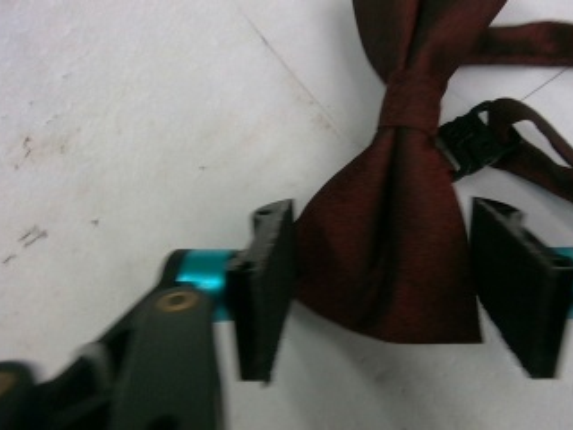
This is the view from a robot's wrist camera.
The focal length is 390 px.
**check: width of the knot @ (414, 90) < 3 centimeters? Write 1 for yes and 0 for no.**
1

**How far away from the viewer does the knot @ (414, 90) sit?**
9.0 centimeters

